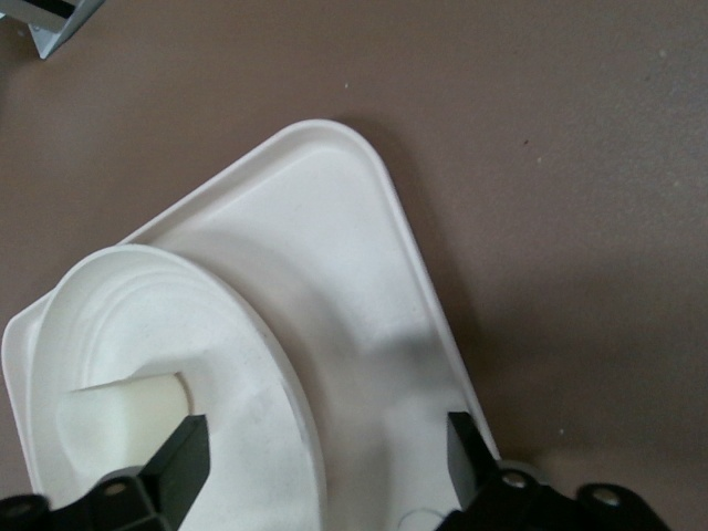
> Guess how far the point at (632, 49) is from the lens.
12.5 cm
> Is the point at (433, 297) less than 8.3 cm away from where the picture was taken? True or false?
false
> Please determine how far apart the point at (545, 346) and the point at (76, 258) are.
26.5 cm
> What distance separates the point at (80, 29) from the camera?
24.5 cm
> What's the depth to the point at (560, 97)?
13.4 cm
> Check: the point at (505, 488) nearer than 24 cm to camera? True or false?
true
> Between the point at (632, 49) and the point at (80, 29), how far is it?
27.9 cm
